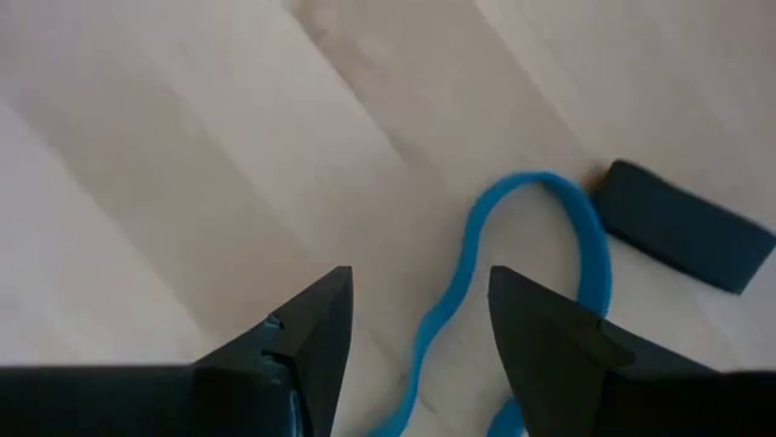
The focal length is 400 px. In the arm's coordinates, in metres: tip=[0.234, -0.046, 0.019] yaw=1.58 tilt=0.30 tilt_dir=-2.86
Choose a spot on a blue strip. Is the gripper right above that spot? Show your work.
Blue strip: pixel (594, 290)
Spot straight below the gripper: (424, 265)
Offset right in the image: about 0.057 m
Offset up in the image: about -0.008 m
Image right, in the arm's axes = (cos(yaw), sin(yaw)) = (cos(1.58), sin(1.58)) = (-0.009, 1.000)
Image up, in the arm's axes = (-sin(yaw), cos(yaw)) = (-1.000, -0.009)
Move = offset right * image right + offset up * image up = 0.057 * (-0.009, 1.000) + (-0.008) * (-1.000, -0.009) = (0.007, 0.057) m
New position = tip + move = (0.234, -0.046) + (0.007, 0.057) = (0.241, 0.011) m
Distance to move = sqrt(0.007^2 + 0.057^2) = 0.057 m
Lined up (within 0.02 m)? 0.057 >= 0.02, so no
